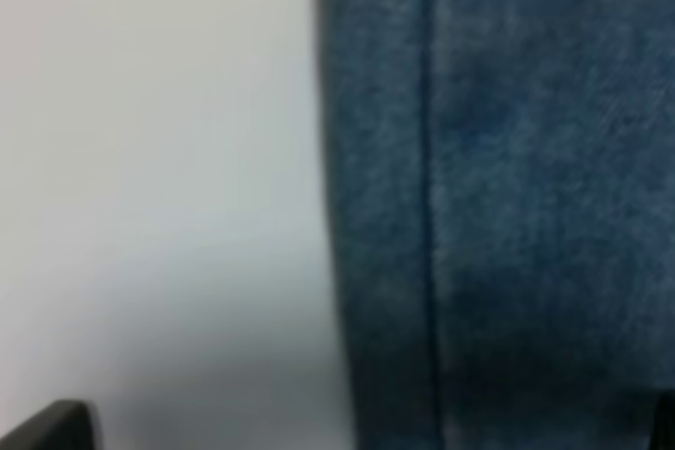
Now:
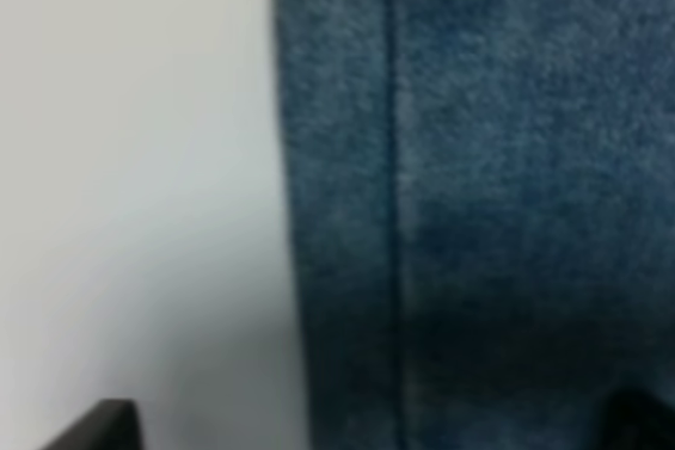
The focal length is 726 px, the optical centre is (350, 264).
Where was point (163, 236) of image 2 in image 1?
[234, 305]
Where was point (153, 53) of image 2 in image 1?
[232, 163]
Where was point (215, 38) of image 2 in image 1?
[281, 150]
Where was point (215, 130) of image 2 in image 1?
[279, 219]
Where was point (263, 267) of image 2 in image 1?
[315, 325]
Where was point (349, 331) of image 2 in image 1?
[384, 372]
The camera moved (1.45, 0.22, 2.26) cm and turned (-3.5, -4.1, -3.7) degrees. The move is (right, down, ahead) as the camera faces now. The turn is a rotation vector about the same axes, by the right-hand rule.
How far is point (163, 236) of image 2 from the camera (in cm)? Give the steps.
Match in image 1: (234, 305)
Lens distortion: small
Without the rotation = (234, 305) rotated by (3.5, 4.1, 3.7) degrees = (286, 255)
Disparity in x = 286 - 163 = 123 px
Pixels from centre = 286 - 350 = -64 px
Depth = (focal length * move right - pixels from centre * move ahead) / disparity = (726 * 1.45 - (-64) * 2.26) / 123 = (1052.7 - (-144.64)) / 123 = 1197.34 / 123 = 9.7 cm
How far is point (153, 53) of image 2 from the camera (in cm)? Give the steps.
Match in image 1: (232, 163)
Lens distortion: small
Without the rotation = (232, 163) rotated by (3.5, 4.1, 3.7) degrees = (292, 113)
Disparity in x = 292 - 153 = 139 px
Pixels from centre = 292 - 350 = -58 px
Depth = (focal length * move right - pixels from centre * move ahead) / disparity = (726 * 1.45 - (-58) * 2.26) / 139 = (1052.7 - (-131.08)) / 139 = 1183.78 / 139 = 8.5 cm
